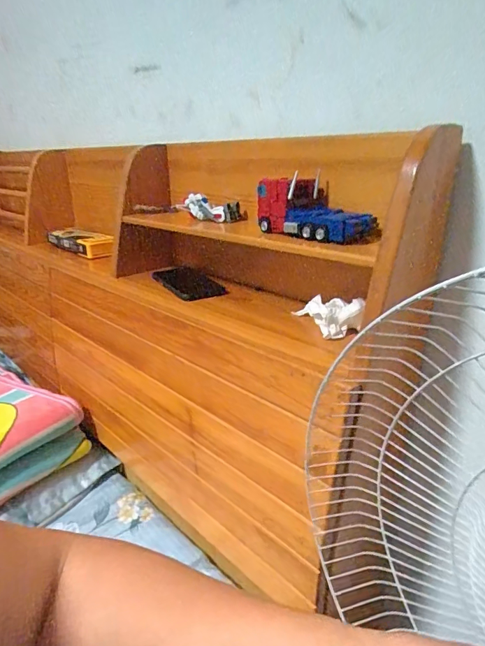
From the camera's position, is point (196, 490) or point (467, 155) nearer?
point (467, 155)

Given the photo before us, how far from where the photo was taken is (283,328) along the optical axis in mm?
525

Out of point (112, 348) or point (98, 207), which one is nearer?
point (112, 348)

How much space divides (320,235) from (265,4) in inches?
9.34

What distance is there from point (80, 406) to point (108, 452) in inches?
4.75

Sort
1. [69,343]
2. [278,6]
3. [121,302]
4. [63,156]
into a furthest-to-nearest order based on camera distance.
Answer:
[63,156]
[69,343]
[121,302]
[278,6]

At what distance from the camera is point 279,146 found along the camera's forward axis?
57.3 centimetres

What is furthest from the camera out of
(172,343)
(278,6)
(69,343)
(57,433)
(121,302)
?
(69,343)

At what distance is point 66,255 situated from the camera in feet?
3.098

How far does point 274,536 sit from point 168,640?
0.322 meters

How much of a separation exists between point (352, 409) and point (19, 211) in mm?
1177

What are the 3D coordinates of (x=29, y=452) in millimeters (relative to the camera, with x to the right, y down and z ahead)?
(-386, 236, 741)

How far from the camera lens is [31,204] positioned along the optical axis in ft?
3.841

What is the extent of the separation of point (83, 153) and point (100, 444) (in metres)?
0.658

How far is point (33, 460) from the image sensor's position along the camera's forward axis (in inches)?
29.30

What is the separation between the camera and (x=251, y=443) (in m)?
0.519

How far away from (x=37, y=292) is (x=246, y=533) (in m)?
0.724

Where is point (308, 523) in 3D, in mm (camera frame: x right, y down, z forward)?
(76, 232, 473)

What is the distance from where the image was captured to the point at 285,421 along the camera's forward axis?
1.553 ft

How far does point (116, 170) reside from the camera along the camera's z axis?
2.968 ft

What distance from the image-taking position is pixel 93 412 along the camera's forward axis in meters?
0.829

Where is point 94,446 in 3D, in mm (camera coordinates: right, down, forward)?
(-311, 260, 860)

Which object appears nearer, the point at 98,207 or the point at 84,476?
the point at 84,476
